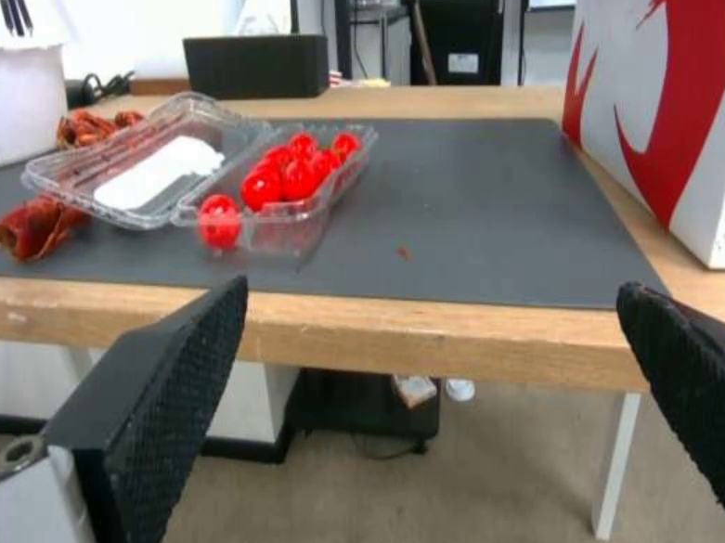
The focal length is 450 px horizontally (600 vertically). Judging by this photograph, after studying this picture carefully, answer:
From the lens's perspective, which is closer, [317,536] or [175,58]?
[175,58]

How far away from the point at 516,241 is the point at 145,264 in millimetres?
252

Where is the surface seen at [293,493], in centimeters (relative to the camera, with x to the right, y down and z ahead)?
(-16.8, 41.4, 113.5)

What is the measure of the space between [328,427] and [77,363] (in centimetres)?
69.1

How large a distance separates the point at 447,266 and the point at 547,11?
8.232ft

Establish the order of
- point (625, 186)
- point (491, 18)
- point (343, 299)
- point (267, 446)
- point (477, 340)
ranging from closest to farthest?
point (477, 340) → point (343, 299) → point (625, 186) → point (267, 446) → point (491, 18)

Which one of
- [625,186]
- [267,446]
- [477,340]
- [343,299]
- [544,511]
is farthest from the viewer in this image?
[267,446]

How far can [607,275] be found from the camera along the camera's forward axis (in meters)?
0.26

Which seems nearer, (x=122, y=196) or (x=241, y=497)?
(x=122, y=196)

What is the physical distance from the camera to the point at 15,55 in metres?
0.49

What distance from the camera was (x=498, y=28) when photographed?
2.50 meters

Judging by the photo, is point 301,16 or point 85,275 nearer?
point 85,275

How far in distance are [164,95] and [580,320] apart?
2.867 feet

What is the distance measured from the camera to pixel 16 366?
130.9 cm

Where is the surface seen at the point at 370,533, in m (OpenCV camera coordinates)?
(0.021, 0.451, 1.035)

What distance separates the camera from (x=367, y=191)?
0.40 m

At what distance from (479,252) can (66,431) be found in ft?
0.84

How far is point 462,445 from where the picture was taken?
1203 millimetres

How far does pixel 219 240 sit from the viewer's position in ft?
0.99

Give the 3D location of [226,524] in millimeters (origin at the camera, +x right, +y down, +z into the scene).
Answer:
(-319, 449, 1085)

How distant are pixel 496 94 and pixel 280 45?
1.199 feet

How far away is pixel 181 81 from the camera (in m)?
0.89

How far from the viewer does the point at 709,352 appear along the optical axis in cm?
8.1
